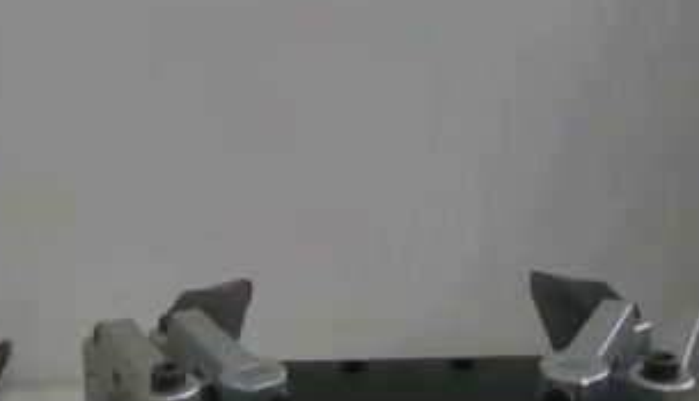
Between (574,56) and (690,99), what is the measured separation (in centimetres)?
11.3

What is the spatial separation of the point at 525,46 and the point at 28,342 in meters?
0.432

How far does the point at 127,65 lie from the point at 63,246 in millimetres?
137

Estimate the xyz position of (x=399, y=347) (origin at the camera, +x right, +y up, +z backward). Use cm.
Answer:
(4.0, -11.3, -60.4)

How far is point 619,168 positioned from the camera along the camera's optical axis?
616 mm

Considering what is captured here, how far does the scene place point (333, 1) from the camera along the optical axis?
55.5 centimetres

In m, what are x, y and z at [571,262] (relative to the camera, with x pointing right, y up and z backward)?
(0.183, -0.050, -0.621)

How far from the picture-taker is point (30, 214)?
21.40 inches

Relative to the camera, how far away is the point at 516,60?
0.587 m

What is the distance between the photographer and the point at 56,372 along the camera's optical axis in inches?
22.18

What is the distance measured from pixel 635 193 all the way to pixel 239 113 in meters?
0.331

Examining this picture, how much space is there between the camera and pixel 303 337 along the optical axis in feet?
1.939

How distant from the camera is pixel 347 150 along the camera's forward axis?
0.574 metres

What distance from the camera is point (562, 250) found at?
0.618 meters

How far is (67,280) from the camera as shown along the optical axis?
0.555 metres

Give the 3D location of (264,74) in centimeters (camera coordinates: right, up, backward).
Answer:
(-6.2, 9.4, -55.4)

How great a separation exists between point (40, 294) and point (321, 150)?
227 millimetres

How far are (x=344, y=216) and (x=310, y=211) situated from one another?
0.088ft
